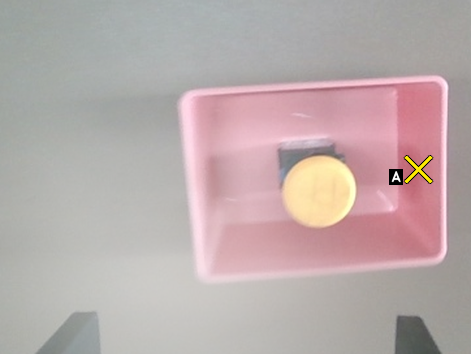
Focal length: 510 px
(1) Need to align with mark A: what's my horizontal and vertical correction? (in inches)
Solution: You'd go 3.7 inches to the right and 1.0 inches up.
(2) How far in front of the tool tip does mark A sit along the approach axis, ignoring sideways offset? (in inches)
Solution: About 6.1 inches along the axis.
